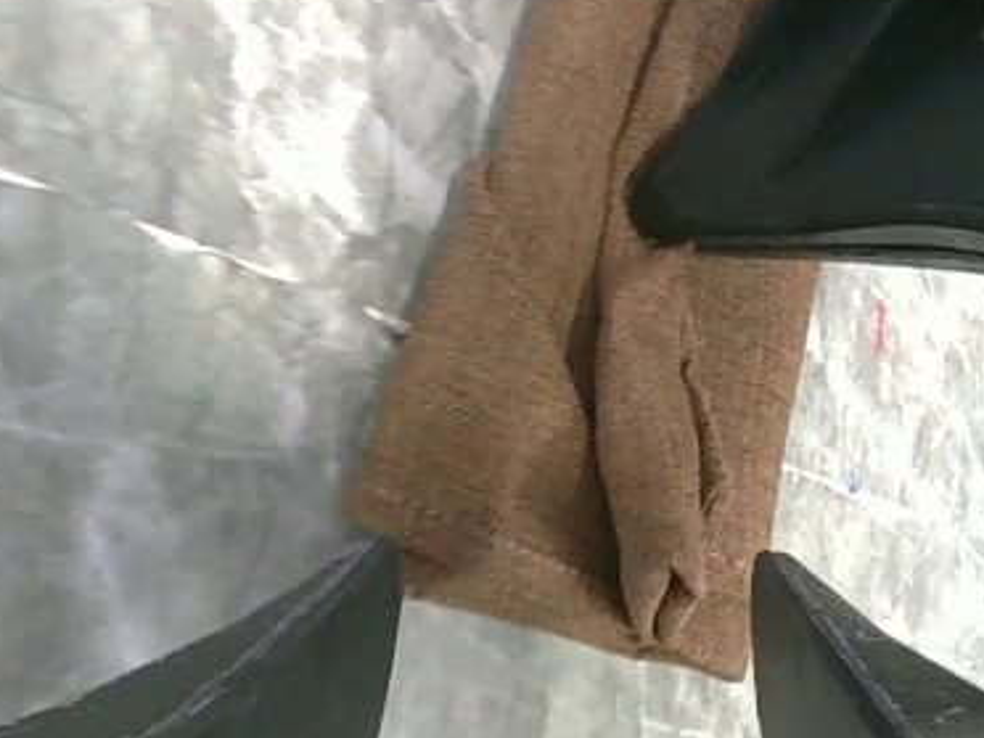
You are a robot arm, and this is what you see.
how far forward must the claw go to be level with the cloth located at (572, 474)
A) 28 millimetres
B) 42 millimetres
B) 42 millimetres
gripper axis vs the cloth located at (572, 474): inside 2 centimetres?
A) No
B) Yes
A) No
